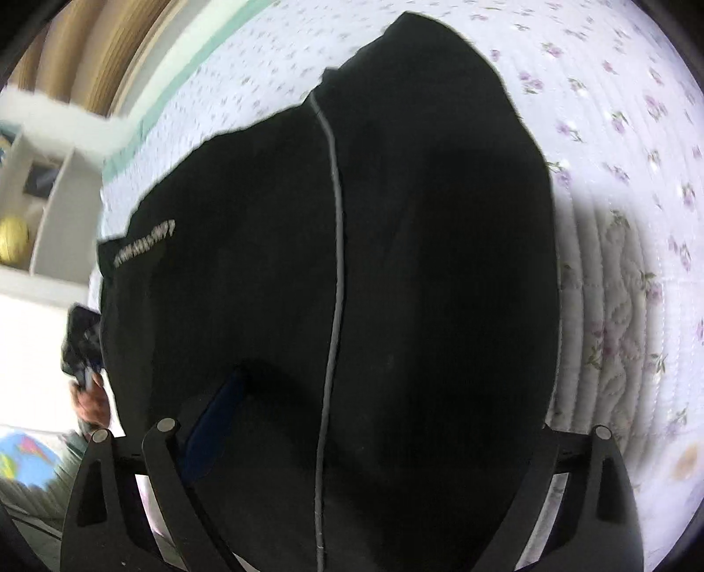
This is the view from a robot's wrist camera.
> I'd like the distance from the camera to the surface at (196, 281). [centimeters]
16.3 cm
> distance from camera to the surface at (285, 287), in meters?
0.138 m
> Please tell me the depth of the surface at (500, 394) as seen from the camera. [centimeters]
8.6 cm
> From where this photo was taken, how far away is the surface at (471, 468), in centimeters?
8.2 cm
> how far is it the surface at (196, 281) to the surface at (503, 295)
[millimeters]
179 mm
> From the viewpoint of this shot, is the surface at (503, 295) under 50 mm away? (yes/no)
no
